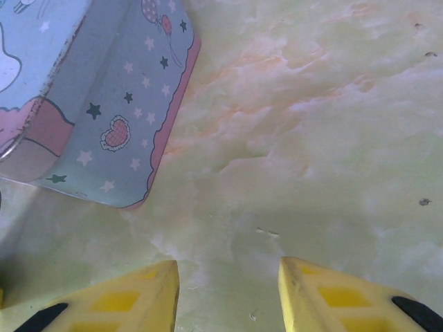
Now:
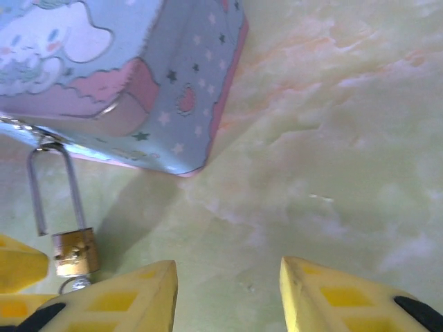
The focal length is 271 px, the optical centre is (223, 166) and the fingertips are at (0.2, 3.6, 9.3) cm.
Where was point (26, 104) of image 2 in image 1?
out of view
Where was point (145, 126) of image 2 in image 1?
[58, 169]
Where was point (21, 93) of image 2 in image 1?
out of view
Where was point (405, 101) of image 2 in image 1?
[354, 128]
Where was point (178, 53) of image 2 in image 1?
[102, 85]
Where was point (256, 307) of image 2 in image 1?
out of view
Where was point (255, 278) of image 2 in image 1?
[196, 322]
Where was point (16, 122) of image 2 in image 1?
out of view
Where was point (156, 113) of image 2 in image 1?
[74, 153]
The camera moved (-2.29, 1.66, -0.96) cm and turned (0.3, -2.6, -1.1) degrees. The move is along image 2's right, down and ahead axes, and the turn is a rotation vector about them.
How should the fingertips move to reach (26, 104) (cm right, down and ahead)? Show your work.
Match in image 1: out of view, so can't triangulate
Depth ≈ 12.1 cm
Right of the camera = (x - centre x) * depth / focal length = (26 - 223) * 12.1 / 271 = -8.8 cm
Down from the camera = (y - centre y) * depth / focal length = (104 - 166) * 12.1 / 271 = -2.8 cm
Offset = (right, down, depth) - fingertips = (-8.8, -2.8, 12.1) - (0.2, 3.6, 9.3) = (-9.0, -6.4, 2.8) cm
Would the fingertips close on that exact spot? no
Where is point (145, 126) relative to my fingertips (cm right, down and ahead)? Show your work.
Match in image 1: (58, 169)
Lens distortion: small
Without the rotation = (58, 169) rotated by (-0.3, 2.6, 1.1) degrees = (74, 167)
Shift in x = 74 - 145 = -71 px
Pixels from centre = 74 - 223 = -149 px
Depth = (focal length * move right - pixels from centre * move ahead) / shift = (271 * (-2.29) - (-149) * (-0.96)) / (-71) = (-620.59 - 143.04) / (-71) = -763.63 / (-71) = 10.8 cm
Right of the camera = (x - centre x) * depth / focal length = (145 - 223) * 10.8 / 271 = -3.1 cm
Down from the camera = (y - centre y) * depth / focal length = (126 - 166) * 10.8 / 271 = -1.6 cm
Offset = (right, down, depth) - fingertips = (-3.1, -1.6, 10.8) - (0.2, 3.6, 9.3) = (-3.3, -5.2, 1.5) cm
Would the fingertips close on that exact spot? no
